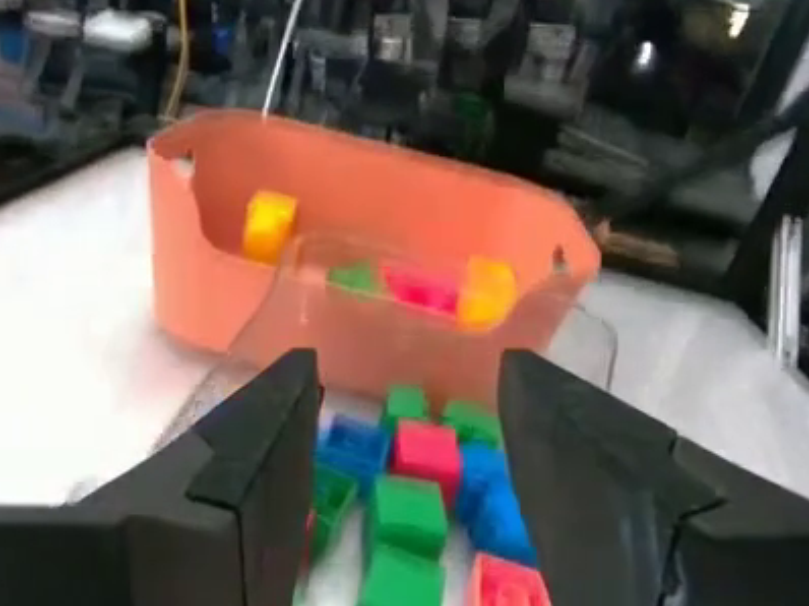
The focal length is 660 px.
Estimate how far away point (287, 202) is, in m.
0.51
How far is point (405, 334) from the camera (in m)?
0.38
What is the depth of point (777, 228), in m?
0.74
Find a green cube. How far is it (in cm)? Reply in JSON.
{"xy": [476, 426], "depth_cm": 35.7}
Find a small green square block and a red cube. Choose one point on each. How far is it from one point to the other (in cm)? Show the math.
Small green square block: at (332, 485), depth ≈ 31.0 cm
Red cube: at (427, 452), depth ≈ 32.9 cm
Gap across the image ≈ 4.9 cm
Depth gap = 32.9 - 31.0 = 1.9 cm
Total distance = √(gap across the image² + depth gap²) = √(4.9² + 1.9²) = 5.3 cm
